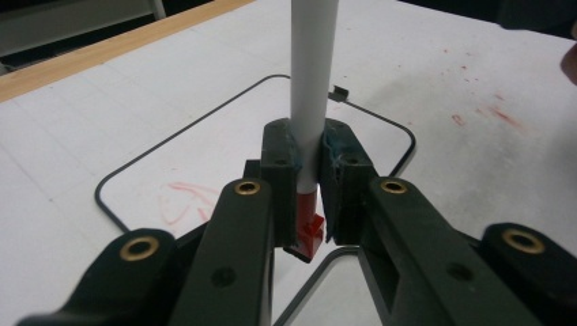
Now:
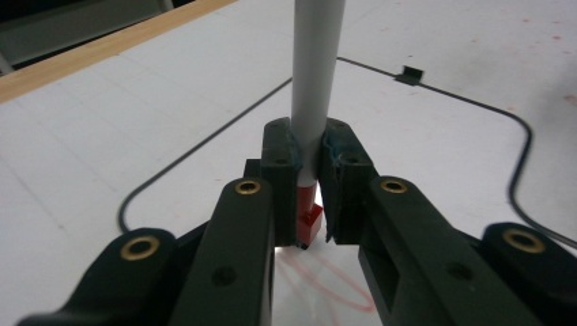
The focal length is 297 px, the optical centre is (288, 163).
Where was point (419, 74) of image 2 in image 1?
[346, 92]
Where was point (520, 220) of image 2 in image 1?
hidden
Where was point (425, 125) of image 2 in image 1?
hidden
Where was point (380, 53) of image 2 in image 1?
hidden
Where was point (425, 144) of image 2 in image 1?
hidden
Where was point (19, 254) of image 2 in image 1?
[19, 218]
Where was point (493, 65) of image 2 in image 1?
[408, 88]
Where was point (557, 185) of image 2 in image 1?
[422, 181]
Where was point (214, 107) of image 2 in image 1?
[179, 113]
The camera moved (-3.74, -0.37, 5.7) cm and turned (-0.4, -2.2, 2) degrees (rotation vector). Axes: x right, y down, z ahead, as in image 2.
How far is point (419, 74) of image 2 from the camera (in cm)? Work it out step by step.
Same point in image 1: (346, 92)
Lens distortion: small
Without the rotation = (346, 92) rotated by (0.4, 2.2, -2) degrees = (355, 87)
Shift in x = 355 − 419 = -64 px
Pixels from centre = 355 − 288 = 67 px
Depth = (focal length × move right − pixels from centre × move ahead) / shift = (297 × (-3.74) − 67 × 5.7) / (-64) = (-1110.78 − 381.9) / (-64) = -1492.68 / (-64) = 23.3 cm
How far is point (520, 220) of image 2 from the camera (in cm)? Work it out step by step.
Same point in image 1: hidden, so can't triangulate
Depth ≈ 14.1 cm
